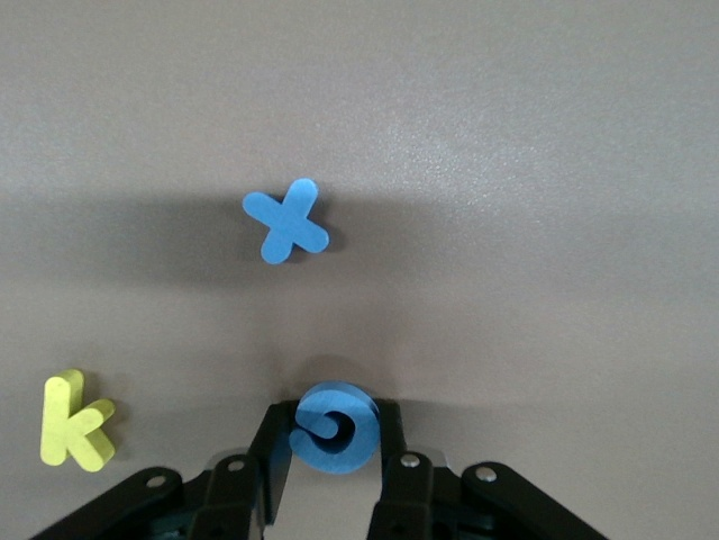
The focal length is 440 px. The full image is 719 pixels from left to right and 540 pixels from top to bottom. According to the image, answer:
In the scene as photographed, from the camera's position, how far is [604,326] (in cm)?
15.3

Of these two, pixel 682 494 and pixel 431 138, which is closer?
pixel 431 138

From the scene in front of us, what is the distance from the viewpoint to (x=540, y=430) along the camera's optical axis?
0.521ft

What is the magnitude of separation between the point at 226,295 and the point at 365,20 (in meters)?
0.101

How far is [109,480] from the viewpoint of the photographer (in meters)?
0.162

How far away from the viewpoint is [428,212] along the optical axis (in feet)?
0.480

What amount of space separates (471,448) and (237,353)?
0.092 metres

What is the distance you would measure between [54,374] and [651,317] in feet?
0.701

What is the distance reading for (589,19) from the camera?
0.447ft

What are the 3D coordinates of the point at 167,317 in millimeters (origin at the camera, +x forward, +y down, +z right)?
(152, 16, -68)

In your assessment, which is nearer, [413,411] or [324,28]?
[324,28]

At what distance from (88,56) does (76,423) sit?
4.83 inches

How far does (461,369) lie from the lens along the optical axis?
155mm

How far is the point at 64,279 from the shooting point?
0.149 meters

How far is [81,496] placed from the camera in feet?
0.533

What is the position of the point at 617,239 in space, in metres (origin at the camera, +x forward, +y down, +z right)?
(0.148, -0.011, 0.087)

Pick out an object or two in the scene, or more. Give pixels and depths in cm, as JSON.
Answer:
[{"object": "round blue letter", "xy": [334, 428], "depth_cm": 15.0}]
